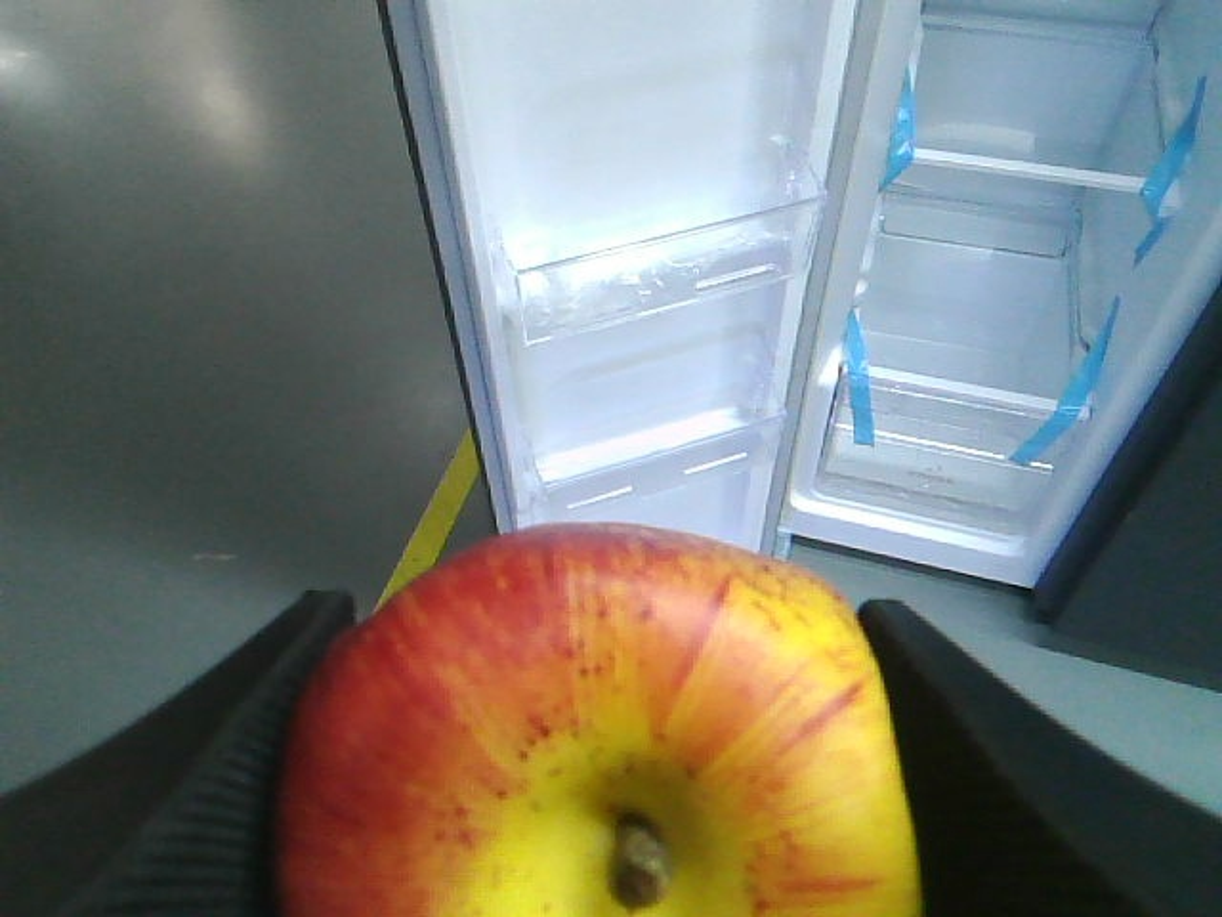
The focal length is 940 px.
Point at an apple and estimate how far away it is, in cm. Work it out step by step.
Location: (596, 721)
Endpoints: (293, 721), (888, 721)
Span in the image = 888 - 293 = 595 px
Actual span ≈ 5.9 cm
Distance from the camera = focal length × actual span / span in the image = 940 × 5.9 / 595 = 9.3 cm
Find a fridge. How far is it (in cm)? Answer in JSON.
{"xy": [898, 342], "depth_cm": 154.3}
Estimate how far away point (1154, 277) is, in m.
1.027
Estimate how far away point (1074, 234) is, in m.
1.369
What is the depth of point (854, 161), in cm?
91.6
